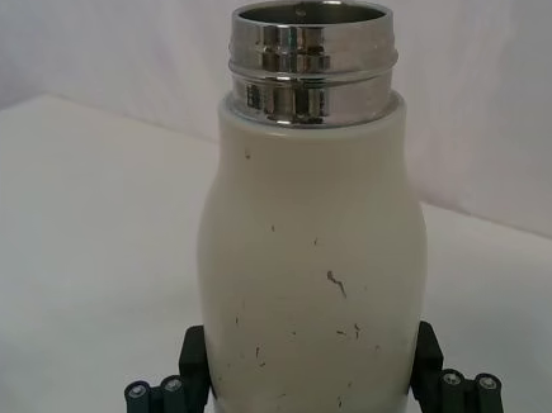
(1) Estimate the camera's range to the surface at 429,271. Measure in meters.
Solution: Around 0.391 m.
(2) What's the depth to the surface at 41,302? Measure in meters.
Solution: Around 0.381 m.
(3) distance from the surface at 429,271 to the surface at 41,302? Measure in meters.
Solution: Around 0.296 m.
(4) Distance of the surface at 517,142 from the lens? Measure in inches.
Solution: Around 15.1 in.
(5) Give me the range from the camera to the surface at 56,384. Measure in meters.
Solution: Around 0.318 m.
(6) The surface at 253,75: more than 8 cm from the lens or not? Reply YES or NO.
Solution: YES.
